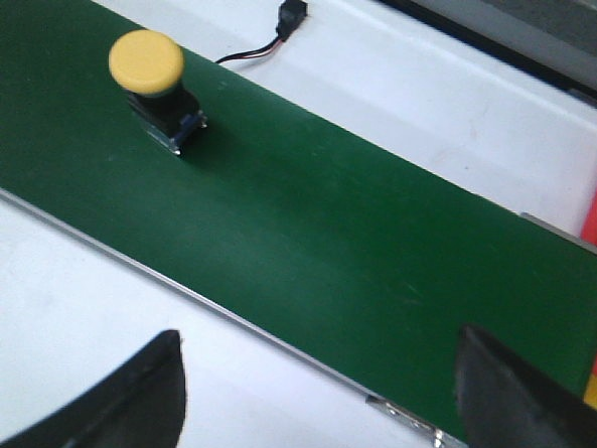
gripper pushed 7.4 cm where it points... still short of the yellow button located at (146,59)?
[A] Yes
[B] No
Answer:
[A] Yes
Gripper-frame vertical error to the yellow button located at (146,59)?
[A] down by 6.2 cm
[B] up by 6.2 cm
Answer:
[B] up by 6.2 cm
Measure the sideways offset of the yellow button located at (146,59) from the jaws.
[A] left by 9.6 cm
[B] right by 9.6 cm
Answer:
[A] left by 9.6 cm
